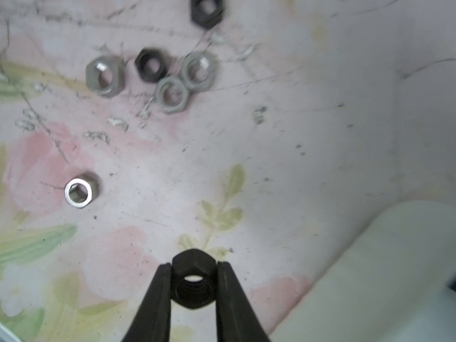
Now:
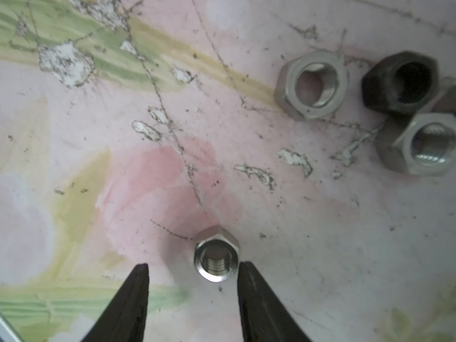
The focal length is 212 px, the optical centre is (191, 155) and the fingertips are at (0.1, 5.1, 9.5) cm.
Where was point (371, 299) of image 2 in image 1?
[187, 198]
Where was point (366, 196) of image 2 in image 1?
[163, 134]
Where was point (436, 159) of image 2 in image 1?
[177, 103]
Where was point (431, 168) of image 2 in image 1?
[178, 109]
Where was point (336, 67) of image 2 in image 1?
[110, 65]
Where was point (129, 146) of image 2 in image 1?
[16, 137]
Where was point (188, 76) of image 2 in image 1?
[42, 87]
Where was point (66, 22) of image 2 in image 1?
out of view
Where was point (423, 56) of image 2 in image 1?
[150, 49]
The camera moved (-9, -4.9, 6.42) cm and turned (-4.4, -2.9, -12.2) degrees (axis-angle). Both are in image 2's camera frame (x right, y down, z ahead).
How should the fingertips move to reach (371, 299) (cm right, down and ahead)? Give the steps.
Match in image 1: (187, 198)
Lens distortion: small
With the camera's turn undone = (187, 198) rotated by (4.4, 2.9, 12.2) degrees = (190, 181)
Disparity in x = 190 - 371 = -181 px
Pixels from centre = 190 - 191 = -1 px
Depth = (focal length * move right - pixels from centre * move ahead) / disparity = (212 * (-9) - (-1) * 6.42) / (-181) = (-1908 - (-6.42)) / (-181) = -1901.58 / (-181) = 10.5 cm
Right of the camera ≈ 9.0 cm
Down from the camera ≈ 6.6 cm
Offset = (right, down, depth) - fingertips = (9.0, 6.6, 10.5) - (0.1, 5.1, 9.5) = (8.9, 1.5, 1.0) cm
Between the fingers? no
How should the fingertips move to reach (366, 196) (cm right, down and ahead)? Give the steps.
Match in image 1: (163, 134)
Lens distortion: small
With the camera's turn undone = (163, 134) rotated by (4.4, 2.9, 12.2) degrees = (180, 113)
Disparity in x = 180 - 366 = -186 px
Pixels from centre = 180 - 191 = -11 px
Depth = (focal length * move right - pixels from centre * move ahead) / disparity = (212 * (-9) - (-11) * 6.42) / (-186) = (-1908 - (-70.62)) / (-186) = -1837.38 / (-186) = 9.9 cm
Right of the camera = (x - centre x) * depth / focal length = (366 - 191) * 9.9 / 212 = 8.2 cm
Down from the camera = (y - centre y) * depth / focal length = (196 - 155) * 9.9 / 212 = 1.9 cm
Offset = (right, down, depth) - fingertips = (8.2, 1.9, 9.9) - (0.1, 5.1, 9.5) = (8.1, -3.2, 0.4) cm
Between the fingers? no
